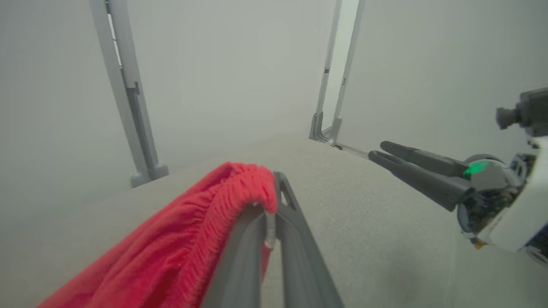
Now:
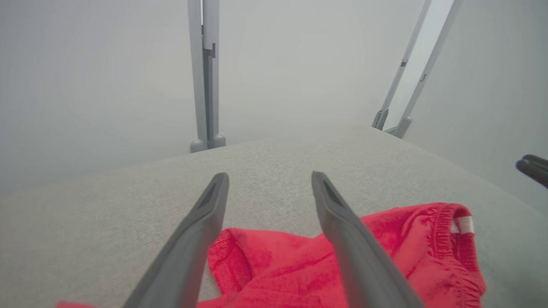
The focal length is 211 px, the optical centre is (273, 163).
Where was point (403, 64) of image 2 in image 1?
[326, 71]
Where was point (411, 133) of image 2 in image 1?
[343, 130]
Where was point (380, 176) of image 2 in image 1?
[292, 183]
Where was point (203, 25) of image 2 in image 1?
[121, 67]
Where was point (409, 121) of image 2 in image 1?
[340, 120]
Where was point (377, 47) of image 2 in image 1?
[298, 61]
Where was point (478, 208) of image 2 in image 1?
[370, 195]
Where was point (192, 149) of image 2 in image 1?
[132, 183]
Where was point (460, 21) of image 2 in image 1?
[364, 31]
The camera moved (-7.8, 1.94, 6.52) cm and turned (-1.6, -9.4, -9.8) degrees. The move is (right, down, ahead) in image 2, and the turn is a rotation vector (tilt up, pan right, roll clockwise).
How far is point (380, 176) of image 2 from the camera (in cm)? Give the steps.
Same point in image 1: (292, 183)
Lens distortion: small
Without the rotation = (292, 183) rotated by (1.6, 9.4, 9.8) degrees = (324, 184)
Disparity in x = 324 − 380 = -56 px
Pixels from centre = 324 − 273 = 51 px
Depth = (focal length × move right − pixels from centre × move ahead) / disparity = (211 × (-7.8) − 51 × 6.52) / (-56) = (-1645.8 − 332.52) / (-56) = -1978.32 / (-56) = 35.3 cm
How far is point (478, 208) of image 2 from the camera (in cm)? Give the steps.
Same point in image 1: (370, 195)
Lens distortion: too large to triangulate
Estimated depth ≈ 31.8 cm
